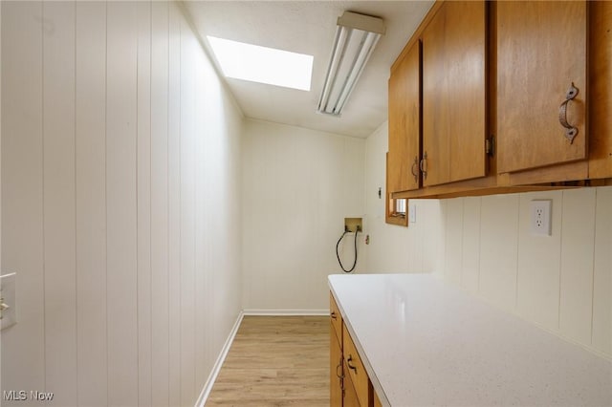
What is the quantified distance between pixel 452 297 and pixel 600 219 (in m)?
0.70

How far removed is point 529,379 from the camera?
68 cm

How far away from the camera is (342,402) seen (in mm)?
1229

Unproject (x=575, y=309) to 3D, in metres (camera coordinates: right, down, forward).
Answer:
(0.83, 0.33, 0.82)

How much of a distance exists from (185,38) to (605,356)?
221 centimetres

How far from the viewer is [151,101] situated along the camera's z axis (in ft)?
3.84

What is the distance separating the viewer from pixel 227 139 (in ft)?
8.43

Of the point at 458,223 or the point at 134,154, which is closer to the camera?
the point at 134,154

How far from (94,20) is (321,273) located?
3.17 metres

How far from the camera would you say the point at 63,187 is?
2.36 ft

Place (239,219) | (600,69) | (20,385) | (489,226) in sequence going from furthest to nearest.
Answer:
(239,219) → (489,226) → (20,385) → (600,69)

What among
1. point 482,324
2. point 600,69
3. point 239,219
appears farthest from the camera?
point 239,219

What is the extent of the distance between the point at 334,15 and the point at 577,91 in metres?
1.17

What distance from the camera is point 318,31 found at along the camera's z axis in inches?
58.4

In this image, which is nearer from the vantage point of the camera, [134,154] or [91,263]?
[91,263]

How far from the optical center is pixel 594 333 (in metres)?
0.77

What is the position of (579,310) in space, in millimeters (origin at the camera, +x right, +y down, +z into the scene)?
(833, 324, 802)

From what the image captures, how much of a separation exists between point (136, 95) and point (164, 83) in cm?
28

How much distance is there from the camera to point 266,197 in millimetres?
3451

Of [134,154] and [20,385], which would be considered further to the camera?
[134,154]

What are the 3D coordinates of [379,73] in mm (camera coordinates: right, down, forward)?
(493, -880, 1779)

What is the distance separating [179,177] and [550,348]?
5.66 ft

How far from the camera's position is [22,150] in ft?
2.01
